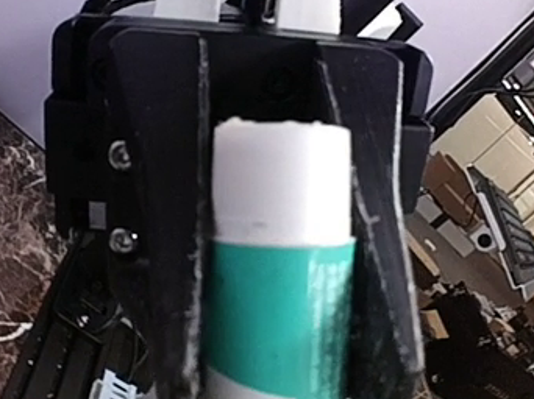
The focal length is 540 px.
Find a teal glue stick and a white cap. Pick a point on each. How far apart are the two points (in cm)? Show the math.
Teal glue stick: pixel (275, 332), depth ≈ 6.9 cm
White cap: pixel (278, 173), depth ≈ 7.2 cm
Offset across the image ≈ 2.1 cm
Depth offset = 7.2 - 6.9 = 0.3 cm
Total distance = √(offset across the image² + depth offset²) = √(2.1² + 0.3²) = 2.1 cm
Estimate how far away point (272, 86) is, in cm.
12.5
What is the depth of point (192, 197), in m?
0.082
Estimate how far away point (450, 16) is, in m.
0.695
